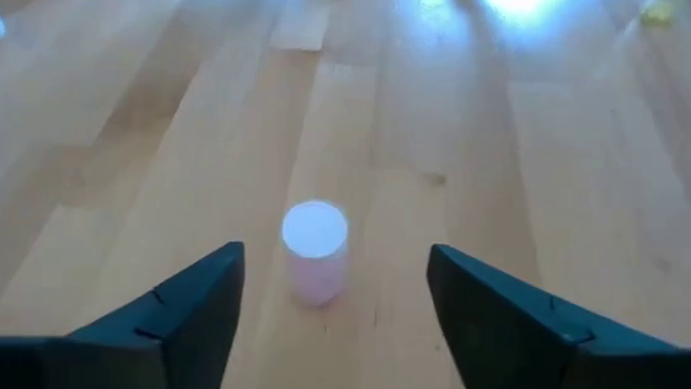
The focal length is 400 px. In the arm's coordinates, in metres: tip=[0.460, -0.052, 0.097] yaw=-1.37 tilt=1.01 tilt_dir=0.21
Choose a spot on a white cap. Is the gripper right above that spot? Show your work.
White cap: pixel (314, 254)
Where the gripper would land: (326, 366)
Offset right in the picture ≈ -0.006 m
Offset up in the picture ≈ 0.026 m
Picture right, in the arm's axes = (cos(yaw), sin(yaw)) = (cos(-1.37), sin(-1.37)) = (0.199, -0.980)
Picture up, in the arm's axes = (-sin(yaw), cos(yaw)) = (0.980, 0.199)
Move = offset right × picture right + offset up × picture up = -0.006 × (0.199, -0.980) + 0.026 × (0.980, 0.199) = (0.024, 0.011) m
Goal = tip + move = (0.460, -0.052) + (0.024, 0.011) = (0.484, -0.041) m
Distance to move = √(0.024² + 0.011²) = 0.026 m
Lined up (within 0.02 m)? 0.026 ≥ 0.02, so no
